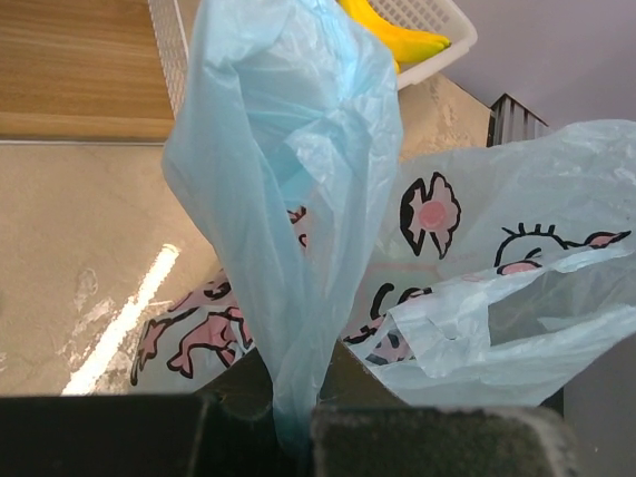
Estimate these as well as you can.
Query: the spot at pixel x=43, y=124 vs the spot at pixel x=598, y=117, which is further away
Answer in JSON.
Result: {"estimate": "spot at pixel x=598, y=117"}
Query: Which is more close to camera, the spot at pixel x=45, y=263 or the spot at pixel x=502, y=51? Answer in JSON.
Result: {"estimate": "spot at pixel x=45, y=263"}
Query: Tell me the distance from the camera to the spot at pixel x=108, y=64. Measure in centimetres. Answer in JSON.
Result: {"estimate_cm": 39.8}
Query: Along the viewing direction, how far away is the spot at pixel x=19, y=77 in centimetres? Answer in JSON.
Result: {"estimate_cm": 35.5}
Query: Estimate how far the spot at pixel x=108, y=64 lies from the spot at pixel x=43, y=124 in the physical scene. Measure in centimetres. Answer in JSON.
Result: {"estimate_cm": 8.9}
